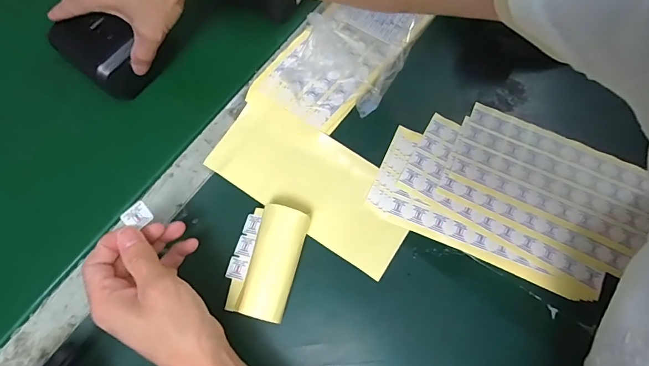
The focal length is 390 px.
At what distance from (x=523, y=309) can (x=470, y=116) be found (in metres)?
0.198

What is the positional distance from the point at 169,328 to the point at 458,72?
375mm

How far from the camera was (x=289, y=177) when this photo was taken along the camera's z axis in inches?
15.48

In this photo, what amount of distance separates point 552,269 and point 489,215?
0.073 meters

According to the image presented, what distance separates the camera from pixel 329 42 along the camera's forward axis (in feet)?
1.296

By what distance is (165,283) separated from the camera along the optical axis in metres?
0.279

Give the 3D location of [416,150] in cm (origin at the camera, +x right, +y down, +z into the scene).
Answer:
(9.4, -3.3, 40.3)

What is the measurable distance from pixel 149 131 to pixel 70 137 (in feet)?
0.322

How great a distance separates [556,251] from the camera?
1.226 ft

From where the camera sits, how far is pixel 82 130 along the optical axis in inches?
20.94

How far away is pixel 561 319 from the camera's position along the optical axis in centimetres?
36.0

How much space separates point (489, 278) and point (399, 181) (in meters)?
0.124

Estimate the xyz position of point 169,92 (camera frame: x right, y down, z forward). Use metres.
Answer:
(-0.217, -0.126, 0.551)

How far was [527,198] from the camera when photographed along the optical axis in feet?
1.272

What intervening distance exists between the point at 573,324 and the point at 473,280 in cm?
9.4

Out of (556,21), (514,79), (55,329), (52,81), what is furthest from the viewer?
(52,81)

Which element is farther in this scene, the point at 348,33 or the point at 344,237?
the point at 348,33

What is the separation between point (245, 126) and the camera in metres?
0.405

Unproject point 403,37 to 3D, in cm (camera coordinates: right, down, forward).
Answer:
(8.4, -15.5, 42.2)

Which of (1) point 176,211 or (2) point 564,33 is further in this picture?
(1) point 176,211

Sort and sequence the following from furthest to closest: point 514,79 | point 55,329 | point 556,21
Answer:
point 514,79
point 55,329
point 556,21

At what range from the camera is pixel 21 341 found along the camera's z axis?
0.351 meters

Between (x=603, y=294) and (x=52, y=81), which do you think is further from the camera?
(x=52, y=81)
